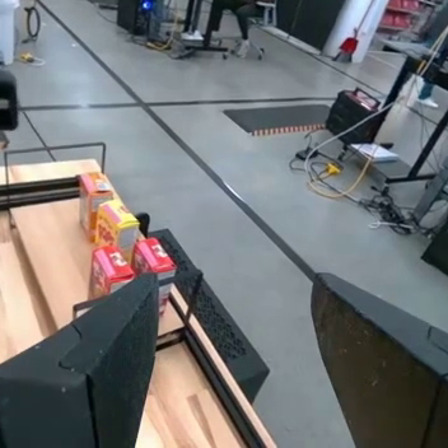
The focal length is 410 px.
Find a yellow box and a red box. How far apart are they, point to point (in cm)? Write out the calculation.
Yellow box: at (119, 225), depth ~ 71.0 cm
Red box: at (112, 274), depth ~ 61.5 cm
Difference across the image ~ 7.2 cm
Depth difference = 71.0 - 61.5 = 9.5 cm
Distance = sqrt(difference across the image**2 + depth difference**2) = sqrt(7.2**2 + 9.5**2) = 11.9 cm
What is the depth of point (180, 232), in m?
2.340
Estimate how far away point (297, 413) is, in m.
1.600
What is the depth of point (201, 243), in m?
2.298
